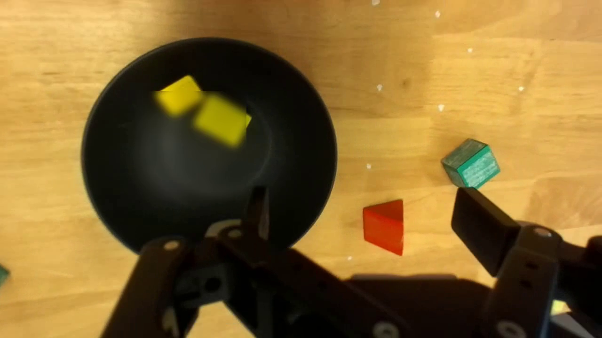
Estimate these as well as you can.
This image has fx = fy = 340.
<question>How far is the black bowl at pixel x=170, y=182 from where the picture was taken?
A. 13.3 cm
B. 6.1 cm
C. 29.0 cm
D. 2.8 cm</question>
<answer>C.</answer>
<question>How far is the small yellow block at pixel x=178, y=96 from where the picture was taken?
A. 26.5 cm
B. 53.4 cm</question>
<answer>A.</answer>
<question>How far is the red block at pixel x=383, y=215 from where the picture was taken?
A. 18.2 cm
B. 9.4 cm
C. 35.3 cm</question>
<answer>C.</answer>
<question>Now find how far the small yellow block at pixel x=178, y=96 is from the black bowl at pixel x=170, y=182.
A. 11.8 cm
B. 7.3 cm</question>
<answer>B.</answer>
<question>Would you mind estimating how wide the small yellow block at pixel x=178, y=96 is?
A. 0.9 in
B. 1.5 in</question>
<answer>A.</answer>
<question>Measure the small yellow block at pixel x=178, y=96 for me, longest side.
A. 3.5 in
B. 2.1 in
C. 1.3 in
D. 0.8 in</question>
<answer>C.</answer>
